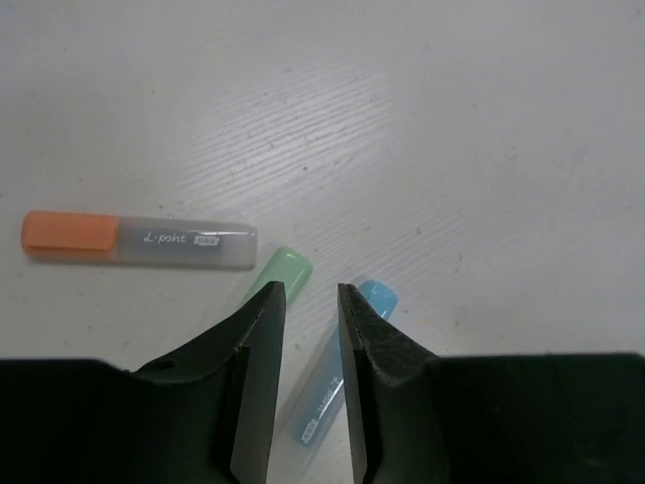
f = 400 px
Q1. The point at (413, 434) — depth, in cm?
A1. 4.2 centimeters

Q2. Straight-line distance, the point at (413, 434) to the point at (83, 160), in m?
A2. 0.232 meters

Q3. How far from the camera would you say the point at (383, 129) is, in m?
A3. 0.254 meters

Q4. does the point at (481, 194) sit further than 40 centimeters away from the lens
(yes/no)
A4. No

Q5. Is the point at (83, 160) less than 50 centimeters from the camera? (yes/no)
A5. Yes

